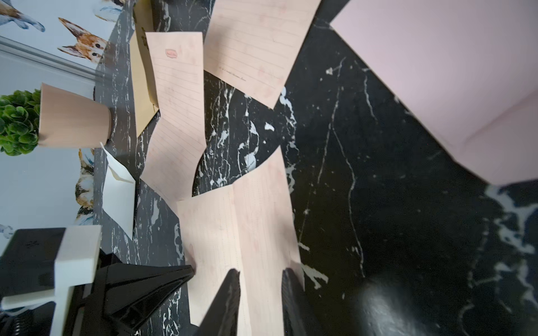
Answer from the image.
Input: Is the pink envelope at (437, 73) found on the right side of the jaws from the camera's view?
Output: yes
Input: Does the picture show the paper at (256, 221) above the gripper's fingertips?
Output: Yes.
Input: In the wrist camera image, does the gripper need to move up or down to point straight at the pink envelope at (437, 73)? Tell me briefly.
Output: In the picture, up.
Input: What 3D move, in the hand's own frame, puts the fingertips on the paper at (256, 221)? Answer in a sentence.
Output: It's 0.5 centimeters left, 2.5 centimeters down and 6.8 centimeters forward in the gripper's frame.
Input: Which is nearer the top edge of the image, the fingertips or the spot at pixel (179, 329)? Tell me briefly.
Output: The fingertips are nearer the top of the image than the spot at pixel (179, 329).
